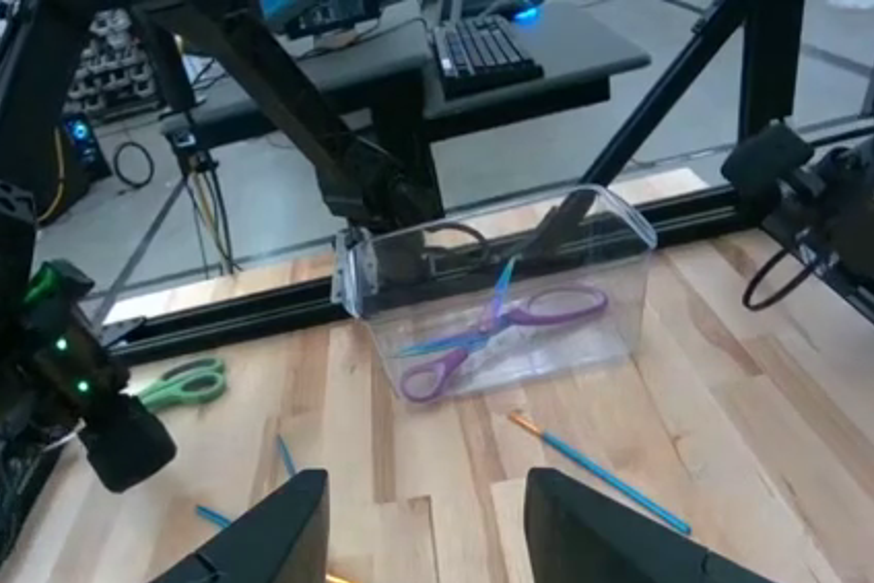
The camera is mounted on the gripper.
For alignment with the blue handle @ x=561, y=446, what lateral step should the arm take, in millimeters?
right 133 millimeters
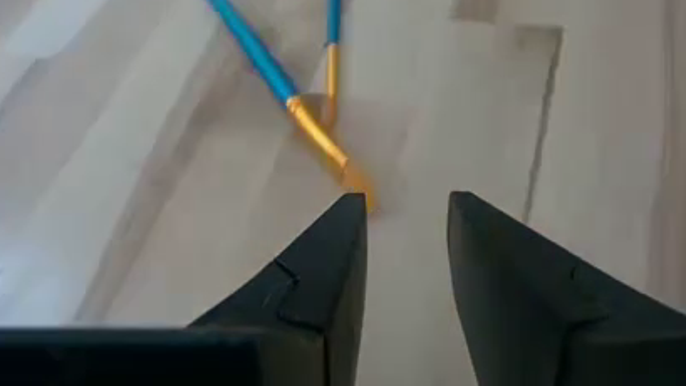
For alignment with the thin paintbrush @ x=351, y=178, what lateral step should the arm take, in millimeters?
left 13 millimeters
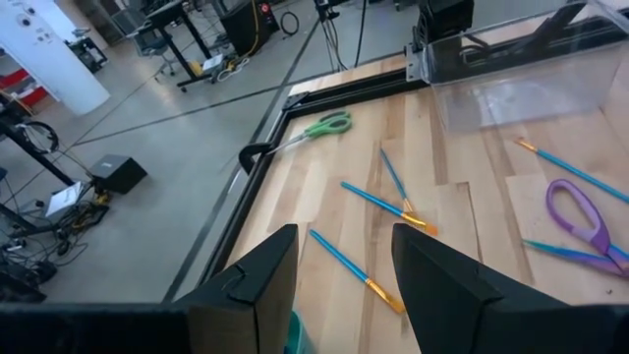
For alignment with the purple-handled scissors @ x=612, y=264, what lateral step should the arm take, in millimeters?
right 270 millimeters
